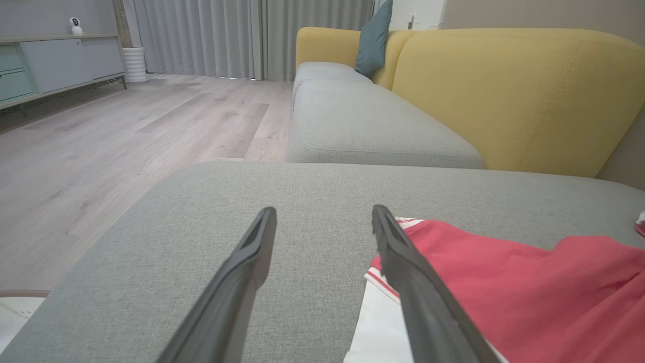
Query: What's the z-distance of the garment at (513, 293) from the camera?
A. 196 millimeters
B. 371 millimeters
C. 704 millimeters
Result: A. 196 millimeters
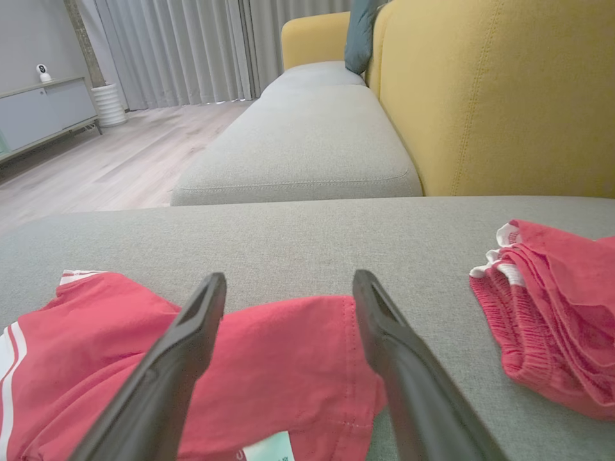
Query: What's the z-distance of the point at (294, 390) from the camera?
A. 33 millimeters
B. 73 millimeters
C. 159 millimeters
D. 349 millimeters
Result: C. 159 millimeters
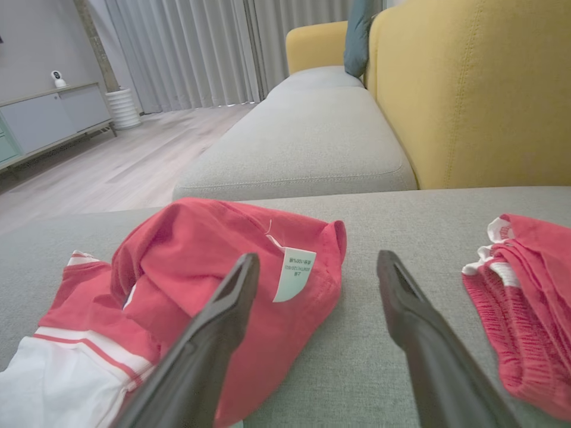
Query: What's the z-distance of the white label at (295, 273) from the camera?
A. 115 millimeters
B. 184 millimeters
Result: B. 184 millimeters
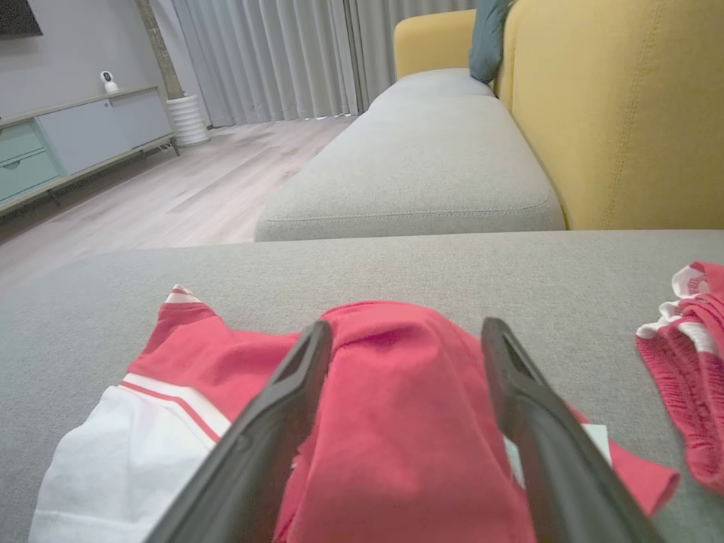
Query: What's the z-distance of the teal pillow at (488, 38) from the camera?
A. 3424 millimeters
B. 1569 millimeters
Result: B. 1569 millimeters
